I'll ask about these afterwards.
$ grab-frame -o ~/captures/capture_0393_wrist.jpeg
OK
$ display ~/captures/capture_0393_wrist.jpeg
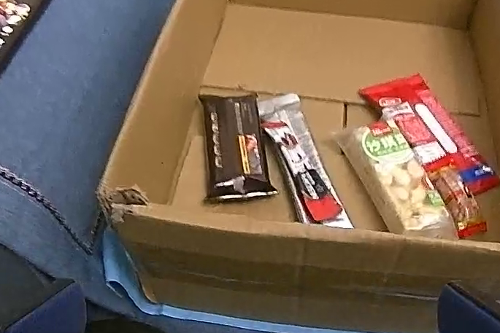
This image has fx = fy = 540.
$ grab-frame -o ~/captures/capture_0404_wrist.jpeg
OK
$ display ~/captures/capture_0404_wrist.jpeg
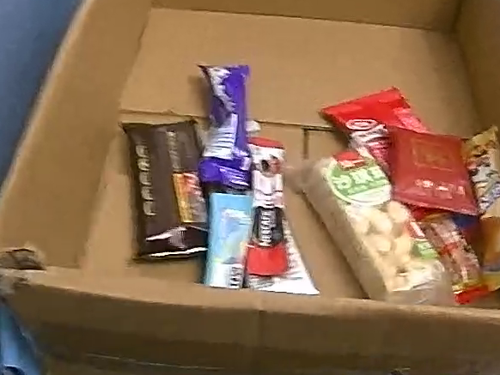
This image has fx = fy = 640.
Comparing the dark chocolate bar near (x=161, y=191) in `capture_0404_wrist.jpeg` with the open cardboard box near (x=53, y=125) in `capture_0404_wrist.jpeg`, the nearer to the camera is the open cardboard box.
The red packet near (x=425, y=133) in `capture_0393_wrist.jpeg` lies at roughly 42.9 centimeters from the camera.
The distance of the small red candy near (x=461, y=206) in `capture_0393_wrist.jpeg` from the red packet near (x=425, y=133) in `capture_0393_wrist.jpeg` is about 7.7 centimeters.
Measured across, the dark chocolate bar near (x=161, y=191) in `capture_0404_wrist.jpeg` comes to 4.0 centimeters.
